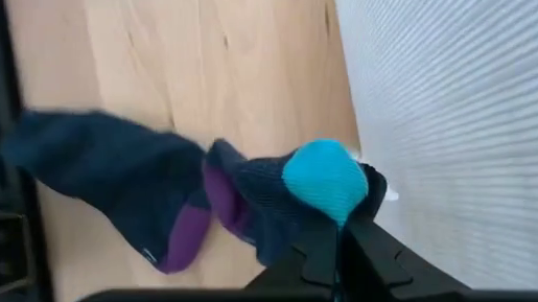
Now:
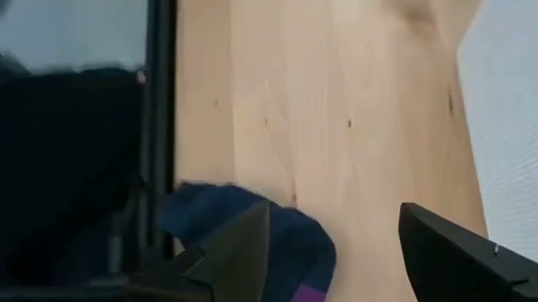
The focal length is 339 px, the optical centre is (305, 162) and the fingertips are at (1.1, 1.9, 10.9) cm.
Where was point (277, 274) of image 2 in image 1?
[157, 198]
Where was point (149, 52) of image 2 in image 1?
out of view
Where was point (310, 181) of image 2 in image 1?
[187, 102]
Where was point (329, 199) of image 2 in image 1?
[209, 119]
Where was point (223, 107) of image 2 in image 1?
[75, 24]
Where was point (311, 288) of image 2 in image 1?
[195, 208]
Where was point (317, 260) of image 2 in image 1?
[198, 181]
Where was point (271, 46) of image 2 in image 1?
out of view
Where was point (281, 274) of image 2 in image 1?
[162, 197]
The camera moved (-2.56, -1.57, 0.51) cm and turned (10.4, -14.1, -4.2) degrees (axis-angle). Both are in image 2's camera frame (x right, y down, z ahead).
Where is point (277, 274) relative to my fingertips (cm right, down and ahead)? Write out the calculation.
In image 1: (157, 198)
Lens distortion: small
With the camera's turn undone = (157, 198) rotated by (-10.4, 14.1, 4.2) degrees = (241, 250)
Parallax in x = 241 - 277 = -36 px
Pixels from centre = 241 - 305 = -64 px
Depth = (focal length * move right - pixels from centre * move ahead) / parallax = (339 * (-2.56) - (-64) * 0.51) / (-36) = (-867.84 - (-32.64)) / (-36) = -835.2 / (-36) = 23.2 cm
Right of the camera = (x - centre x) * depth / focal length = (277 - 305) * 23.2 / 339 = -1.9 cm
Down from the camera = (y - centre y) * depth / focal length = (274 - 162) * 23.2 / 339 = 7.7 cm
From the fingertips = (right, down, depth) - fingertips = (-1.9, 7.7, 23.2) - (1.1, 1.9, 10.9) = (-3.0, 5.8, 12.3) cm
Would closing now pinch that exact spot? no
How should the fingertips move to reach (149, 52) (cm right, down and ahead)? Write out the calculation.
In image 1: out of view, so can't triangulate
Estimated depth: about 28.6 cm
Right of the camera = (x - centre x) * depth / focal length = (149 - 305) * 28.6 / 339 = -13.2 cm
Down from the camera = (y - centre y) * depth / focal length = (52 - 162) * 28.6 / 339 = -9.3 cm
From the fingertips = (right, down, depth) - fingertips = (-13.2, -9.3, 28.6) - (1.1, 1.9, 10.9) = (-14.3, -11.2, 17.7) cm
Would closing now pinch that exact spot? no
